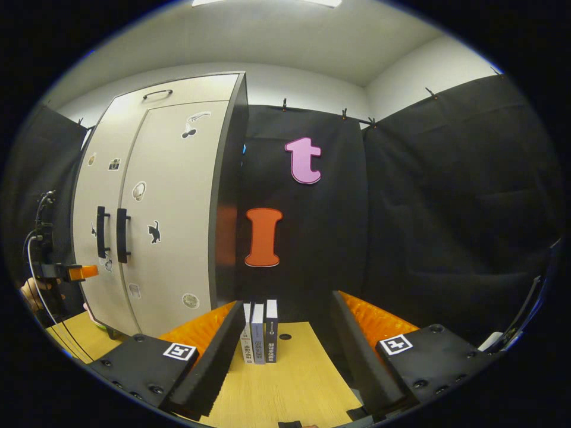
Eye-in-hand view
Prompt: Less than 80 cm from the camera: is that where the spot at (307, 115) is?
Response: nope

